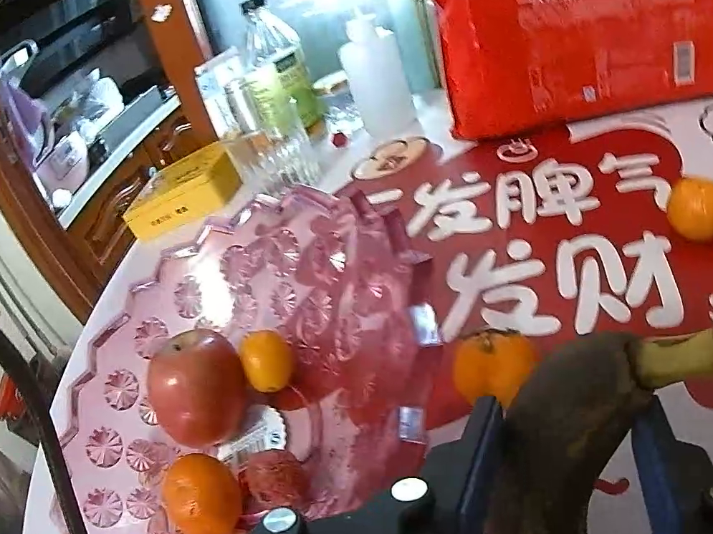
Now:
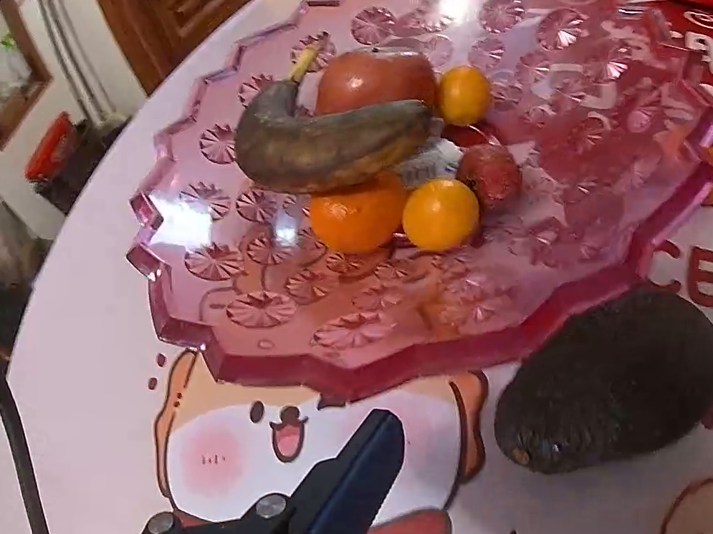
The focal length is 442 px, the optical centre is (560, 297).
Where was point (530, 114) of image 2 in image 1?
[328, 362]
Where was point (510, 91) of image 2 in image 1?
[309, 339]
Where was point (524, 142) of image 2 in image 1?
[329, 395]
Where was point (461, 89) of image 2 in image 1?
[259, 357]
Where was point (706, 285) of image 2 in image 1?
hidden
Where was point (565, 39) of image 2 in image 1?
[337, 270]
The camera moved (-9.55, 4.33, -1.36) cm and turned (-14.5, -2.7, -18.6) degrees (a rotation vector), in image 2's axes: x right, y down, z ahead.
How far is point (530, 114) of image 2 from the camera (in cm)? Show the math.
Match in image 1: (328, 362)
Lens distortion: too large to triangulate
Depth ≈ 23.6 cm
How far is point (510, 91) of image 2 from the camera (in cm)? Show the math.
Match in image 1: (309, 339)
Lens distortion: too large to triangulate
Depth ≈ 24.1 cm
